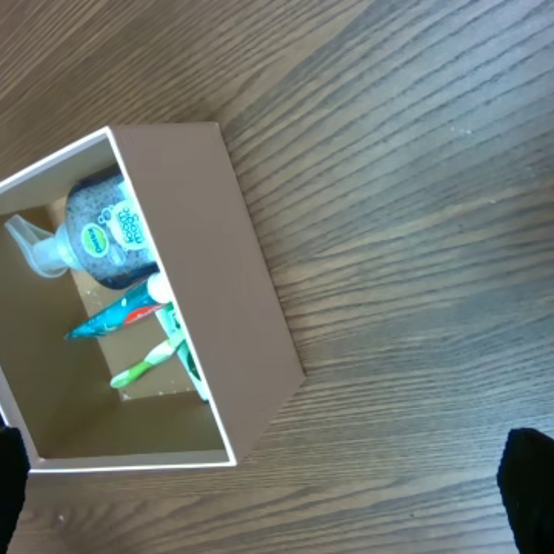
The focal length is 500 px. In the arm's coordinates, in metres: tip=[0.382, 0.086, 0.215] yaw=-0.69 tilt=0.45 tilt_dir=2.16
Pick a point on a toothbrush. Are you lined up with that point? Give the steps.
Toothbrush: pixel (162, 351)
Where the gripper would land: (422, 230)
Error right in the image ≈ -0.177 m
Error up in the image ≈ -0.107 m
Image right, in the arm's axes = (cos(yaw), sin(yaw)) = (cos(-0.69), sin(-0.69)) = (0.771, -0.637)
Image up, in the arm's axes = (-sin(yaw), cos(yaw)) = (0.637, 0.771)
Move = error right × image right + error up × image up = -0.177 × (0.771, -0.637) + (-0.107) × (0.637, 0.771) = (-0.205, 0.030) m
Goal = tip + move = (0.382, 0.086) + (-0.205, 0.030) = (0.177, 0.116) m
Length of the move = √((-0.205)² + 0.030²) = 0.207 m
Lined up (within 0.02 m)? 0.207 ≥ 0.02, so no
